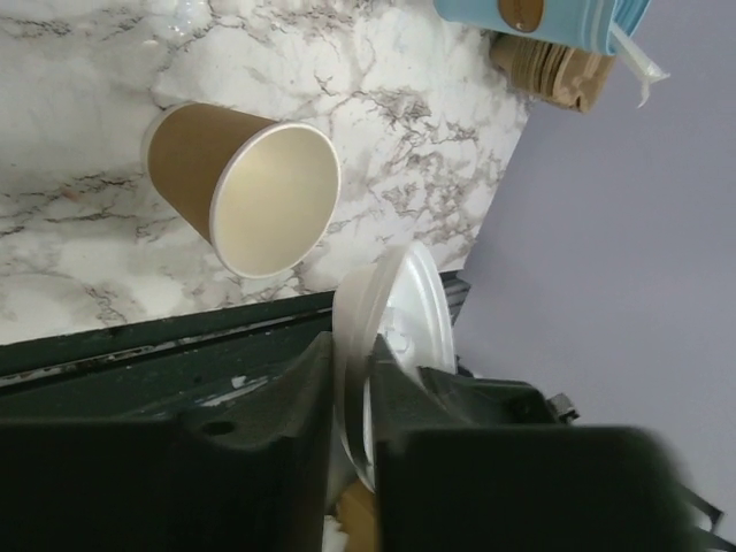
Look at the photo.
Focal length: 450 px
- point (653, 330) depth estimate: 67.9 cm
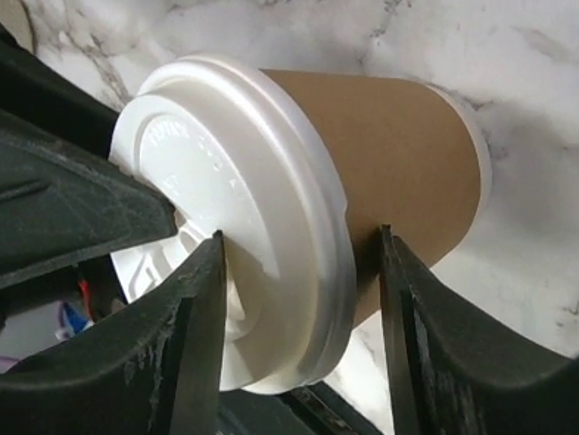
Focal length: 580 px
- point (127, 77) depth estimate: 36.1 cm
